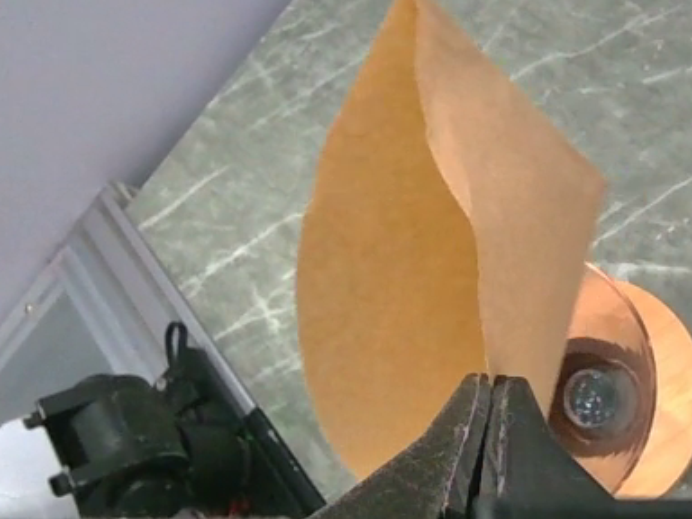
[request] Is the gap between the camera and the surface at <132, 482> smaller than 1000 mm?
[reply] yes
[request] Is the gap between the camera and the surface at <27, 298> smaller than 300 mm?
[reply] no
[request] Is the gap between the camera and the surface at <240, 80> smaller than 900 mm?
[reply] yes
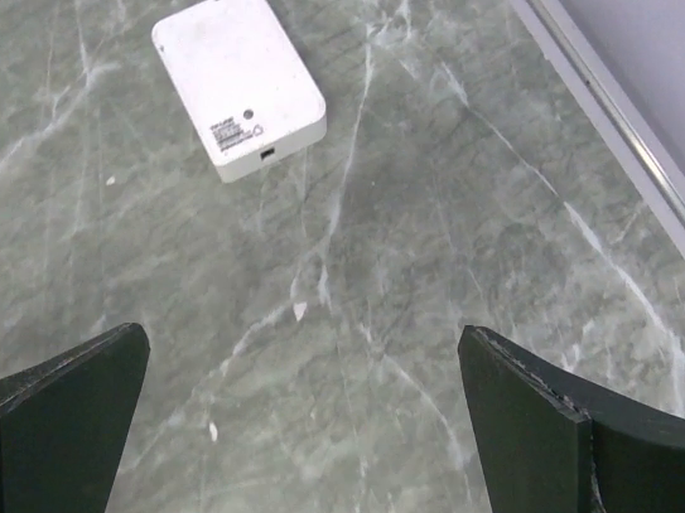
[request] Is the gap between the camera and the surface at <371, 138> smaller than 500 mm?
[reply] yes
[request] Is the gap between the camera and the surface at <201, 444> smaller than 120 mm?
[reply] no
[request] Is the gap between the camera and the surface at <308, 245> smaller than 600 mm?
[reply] yes
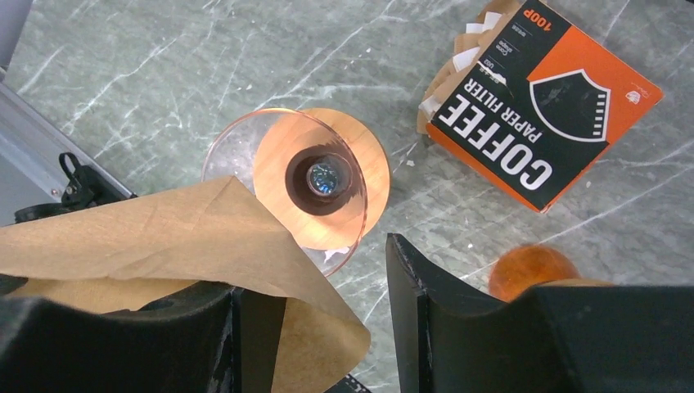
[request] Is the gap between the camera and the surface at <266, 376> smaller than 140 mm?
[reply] yes
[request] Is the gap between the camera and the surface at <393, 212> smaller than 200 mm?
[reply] no
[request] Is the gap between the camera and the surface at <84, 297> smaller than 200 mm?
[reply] yes
